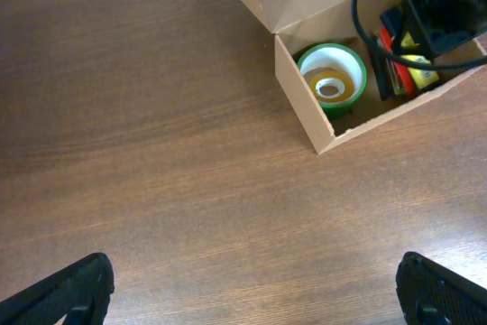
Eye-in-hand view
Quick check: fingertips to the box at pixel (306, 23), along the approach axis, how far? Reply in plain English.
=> The box at pixel (306, 23) is 0.336 m ahead.
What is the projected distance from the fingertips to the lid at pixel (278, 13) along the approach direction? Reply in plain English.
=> Roughly 0.313 m ahead of the tips.
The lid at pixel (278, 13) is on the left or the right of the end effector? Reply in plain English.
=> The lid at pixel (278, 13)? right.
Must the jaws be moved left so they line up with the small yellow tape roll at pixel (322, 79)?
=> No.
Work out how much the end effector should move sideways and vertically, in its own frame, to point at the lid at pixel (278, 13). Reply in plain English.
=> The sideways and vertical offset from the gripper's axis to the lid at pixel (278, 13) is 0.023 m to the right and 0.080 m up.
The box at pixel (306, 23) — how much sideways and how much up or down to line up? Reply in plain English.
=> Adjust 0.060 m to the right and 0.069 m up.
